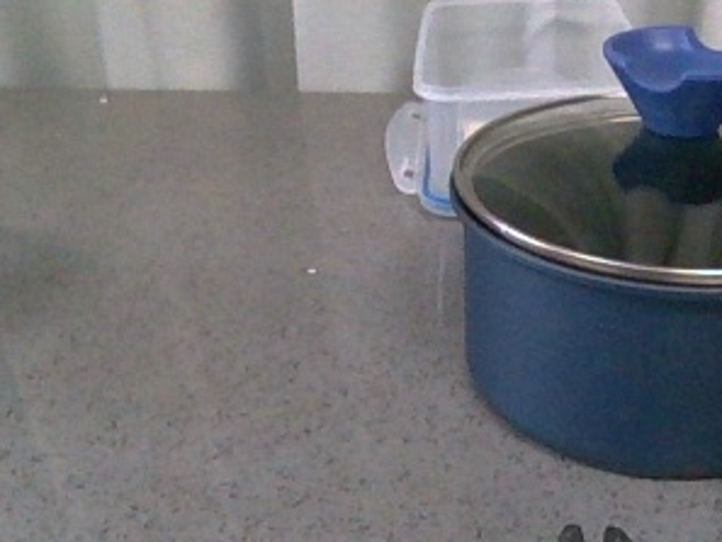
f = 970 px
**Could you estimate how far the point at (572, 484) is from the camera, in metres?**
Roughly 0.345 metres from the viewpoint.

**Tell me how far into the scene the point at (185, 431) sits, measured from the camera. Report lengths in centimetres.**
The camera is 39.2 centimetres from the point at (185, 431).

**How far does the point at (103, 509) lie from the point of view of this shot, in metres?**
Looks like 0.355 metres.

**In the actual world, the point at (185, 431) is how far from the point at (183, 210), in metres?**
My estimate is 0.216 metres.

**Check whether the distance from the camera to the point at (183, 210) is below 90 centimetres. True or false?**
True

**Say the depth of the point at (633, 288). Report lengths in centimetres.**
About 30.2 centimetres.

